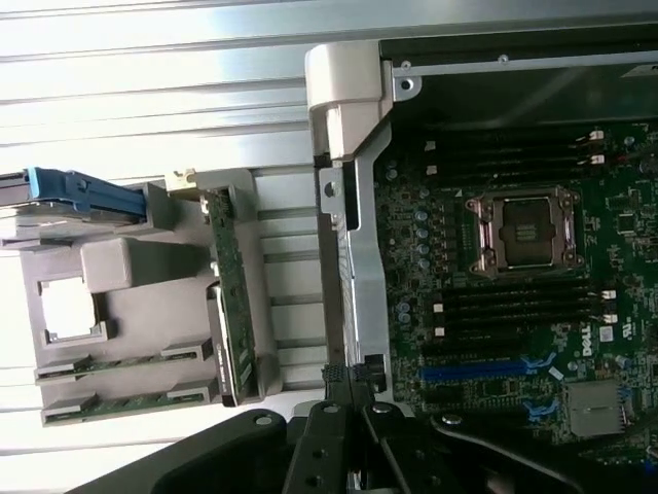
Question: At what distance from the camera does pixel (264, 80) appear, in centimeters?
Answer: 37 cm

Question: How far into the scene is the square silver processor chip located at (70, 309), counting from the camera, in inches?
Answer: 14 in

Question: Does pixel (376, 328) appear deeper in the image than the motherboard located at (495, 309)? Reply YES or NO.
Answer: NO

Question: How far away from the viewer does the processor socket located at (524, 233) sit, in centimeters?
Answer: 35 cm

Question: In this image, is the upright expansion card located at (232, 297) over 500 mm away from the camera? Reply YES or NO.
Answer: NO

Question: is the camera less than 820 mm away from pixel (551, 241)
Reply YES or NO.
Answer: YES

